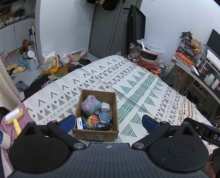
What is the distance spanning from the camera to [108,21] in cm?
125.0

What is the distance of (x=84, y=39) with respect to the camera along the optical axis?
1542mm

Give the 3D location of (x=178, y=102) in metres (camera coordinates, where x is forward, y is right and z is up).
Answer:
(0.618, 0.502, -0.078)

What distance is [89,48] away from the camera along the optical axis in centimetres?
176.8

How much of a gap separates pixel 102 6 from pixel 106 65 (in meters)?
1.170

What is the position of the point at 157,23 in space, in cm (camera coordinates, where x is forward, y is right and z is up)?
(88.0, 55.6, 77.8)

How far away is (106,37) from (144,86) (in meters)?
1.152

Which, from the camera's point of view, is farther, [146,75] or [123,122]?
[146,75]

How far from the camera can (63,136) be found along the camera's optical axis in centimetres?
6.7

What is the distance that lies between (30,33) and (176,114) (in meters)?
1.923

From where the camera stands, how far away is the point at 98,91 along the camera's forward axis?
0.445 meters

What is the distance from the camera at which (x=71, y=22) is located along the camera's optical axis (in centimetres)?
115.4

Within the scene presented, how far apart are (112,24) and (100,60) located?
86.8 cm

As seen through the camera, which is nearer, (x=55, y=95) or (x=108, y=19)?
(x=55, y=95)

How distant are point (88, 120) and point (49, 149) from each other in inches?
13.69

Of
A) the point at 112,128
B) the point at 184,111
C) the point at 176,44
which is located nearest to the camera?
the point at 112,128

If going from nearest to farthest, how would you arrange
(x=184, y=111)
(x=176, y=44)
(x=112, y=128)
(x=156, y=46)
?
(x=112, y=128), (x=184, y=111), (x=176, y=44), (x=156, y=46)

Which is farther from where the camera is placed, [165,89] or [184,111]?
[165,89]

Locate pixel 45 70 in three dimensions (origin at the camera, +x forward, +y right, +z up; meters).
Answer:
(1.126, -0.826, 0.278)

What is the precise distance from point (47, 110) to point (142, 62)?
785 millimetres

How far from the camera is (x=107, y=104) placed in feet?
1.549

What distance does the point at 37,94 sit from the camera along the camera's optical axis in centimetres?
45.6

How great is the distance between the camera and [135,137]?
0.400 meters
